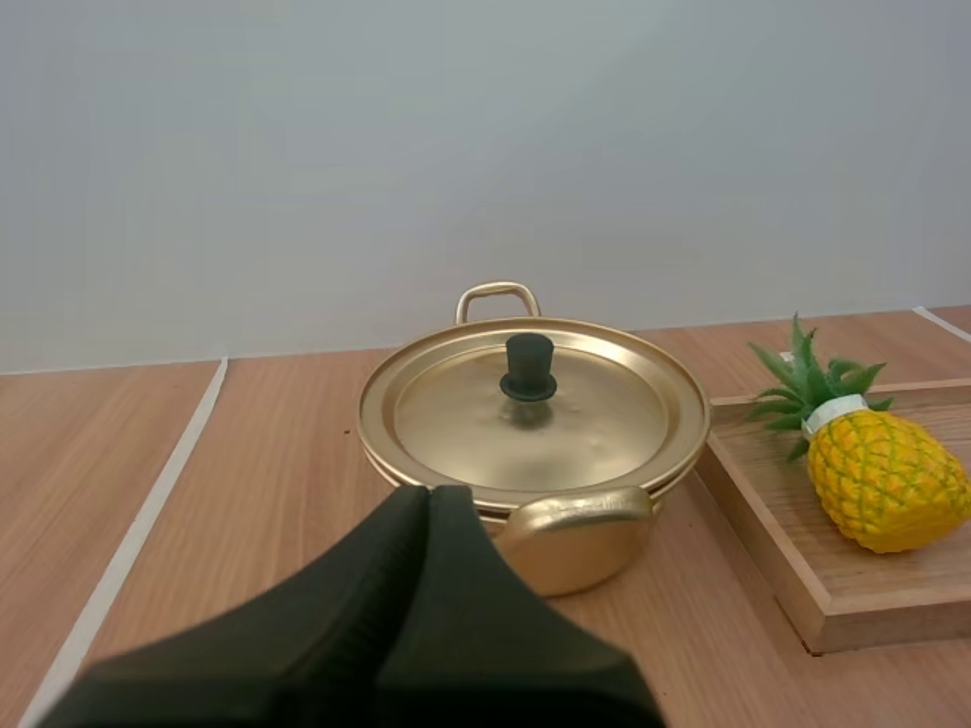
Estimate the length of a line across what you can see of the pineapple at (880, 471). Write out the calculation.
Real span ≈ 11.0 cm
Endpoints: (793, 358), (933, 539)
Span in pixels = sqrt((933 - 793)^2 + (539 - 358)^2) = 229 px
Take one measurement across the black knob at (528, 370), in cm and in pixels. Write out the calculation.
Real span ≈ 3.2 cm
Endpoints: (528, 334), (528, 401)
Span in pixels = 401 - 334 = 67 px
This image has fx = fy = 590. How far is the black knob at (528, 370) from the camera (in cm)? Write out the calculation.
Distance = focal length * real span / span in pixels = 590 * 3.2 / 67 = 28.2 cm
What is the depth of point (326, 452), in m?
0.37
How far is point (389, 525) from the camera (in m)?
0.10
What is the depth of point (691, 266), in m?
0.49
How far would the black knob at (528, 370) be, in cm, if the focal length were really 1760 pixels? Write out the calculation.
Distance = focal length * real span / span in pixels = 1760 * 3.2 / 67 = 84.1 cm
